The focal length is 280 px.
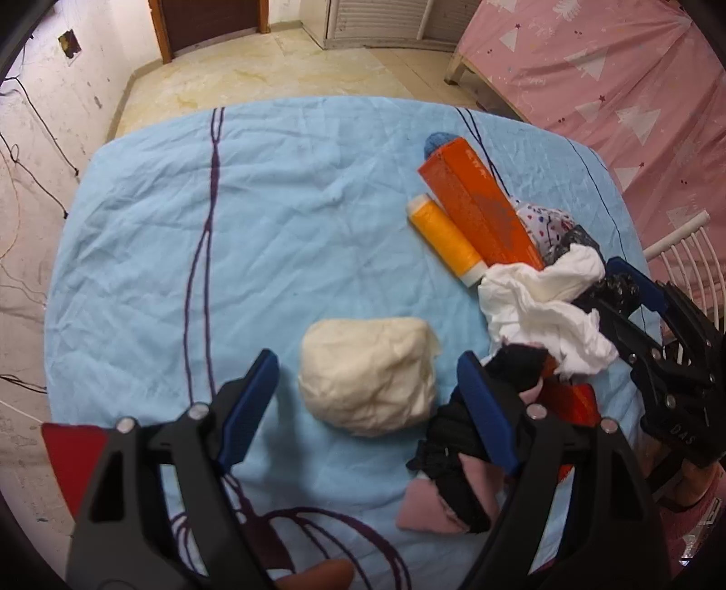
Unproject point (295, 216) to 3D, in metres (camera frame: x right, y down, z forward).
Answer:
(-0.040, -0.040, 0.149)

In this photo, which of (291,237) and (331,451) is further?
(291,237)

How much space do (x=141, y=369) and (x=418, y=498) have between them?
0.151 m

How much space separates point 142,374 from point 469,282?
0.184 metres

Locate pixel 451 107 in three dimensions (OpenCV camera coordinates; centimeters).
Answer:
(7.6, -16.3, 20.7)

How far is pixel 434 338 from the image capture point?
0.115 metres

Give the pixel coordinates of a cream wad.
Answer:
(368, 375)

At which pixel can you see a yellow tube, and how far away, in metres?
[447, 238], 0.146 metres

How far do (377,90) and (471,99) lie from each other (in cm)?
65.5

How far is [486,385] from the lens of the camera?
0.087 m

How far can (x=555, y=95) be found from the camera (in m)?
0.892

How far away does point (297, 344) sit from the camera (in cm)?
12.8

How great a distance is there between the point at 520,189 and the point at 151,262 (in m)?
0.263

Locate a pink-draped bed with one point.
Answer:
(604, 68)

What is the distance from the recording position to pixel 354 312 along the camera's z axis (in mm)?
138

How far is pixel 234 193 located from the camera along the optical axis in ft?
0.480

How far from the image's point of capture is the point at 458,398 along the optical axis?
0.366ft

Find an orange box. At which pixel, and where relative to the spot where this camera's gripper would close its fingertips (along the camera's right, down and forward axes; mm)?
[481,204], offset (59, -77, 2)

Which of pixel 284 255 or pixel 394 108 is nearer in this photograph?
pixel 284 255

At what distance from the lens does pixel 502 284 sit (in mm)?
128

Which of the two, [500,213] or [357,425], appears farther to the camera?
[500,213]
